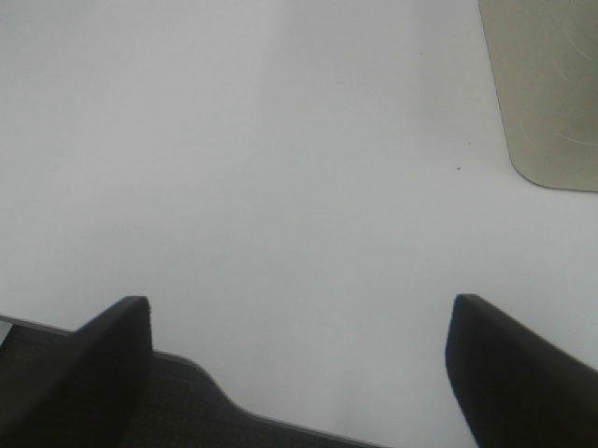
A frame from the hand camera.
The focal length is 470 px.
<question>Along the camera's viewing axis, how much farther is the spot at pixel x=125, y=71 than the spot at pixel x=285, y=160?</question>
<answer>64 mm.</answer>
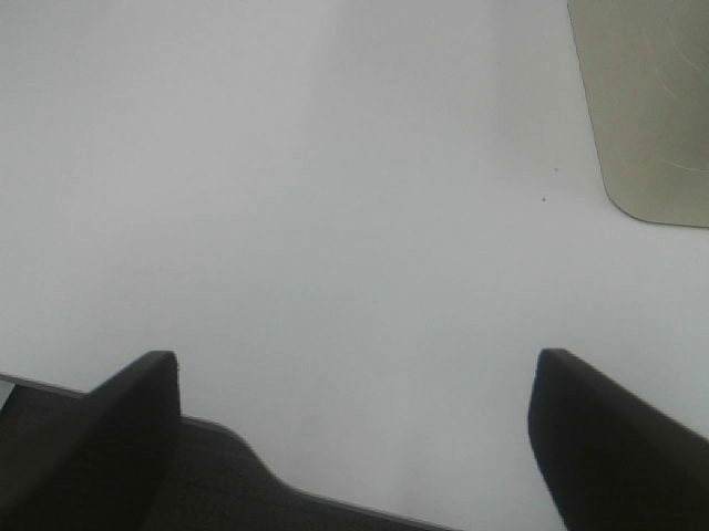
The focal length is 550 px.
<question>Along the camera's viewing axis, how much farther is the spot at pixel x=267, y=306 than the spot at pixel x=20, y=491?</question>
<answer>300 mm.</answer>
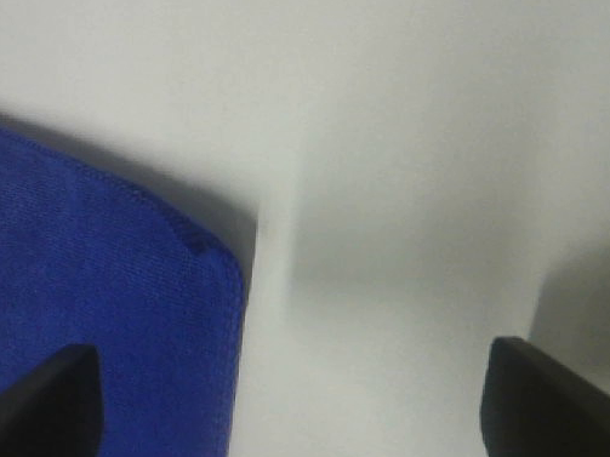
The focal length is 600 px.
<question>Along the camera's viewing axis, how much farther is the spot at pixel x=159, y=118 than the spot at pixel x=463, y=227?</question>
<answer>38 mm.</answer>
